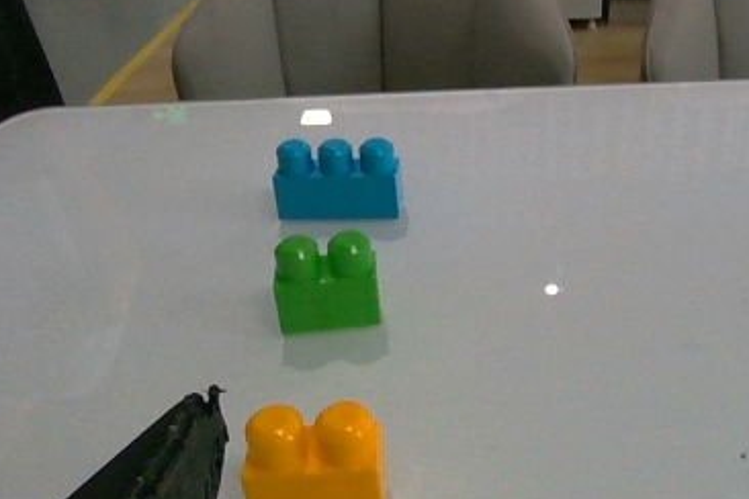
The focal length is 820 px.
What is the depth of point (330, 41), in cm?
104.9
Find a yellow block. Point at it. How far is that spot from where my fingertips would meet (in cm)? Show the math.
Where the fingertips would meet: pixel (530, 379), depth ~ 10.2 cm
Yellow block: pixel (314, 467), depth ~ 36.7 cm
Forward = object depth - fingertip depth = 36.7 - 10.2 = 26.5 cm
Right of the fingertips ~ -7.4 cm
Down from the fingertips ~ 9.6 cm
Total distance = sqrt(forward**2 + right**2 + down**2) = sqrt(26.5**2 + (-7.4)**2 + 9.6**2) = 29.1 cm
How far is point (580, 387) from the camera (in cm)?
46.7
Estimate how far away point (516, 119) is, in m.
0.809
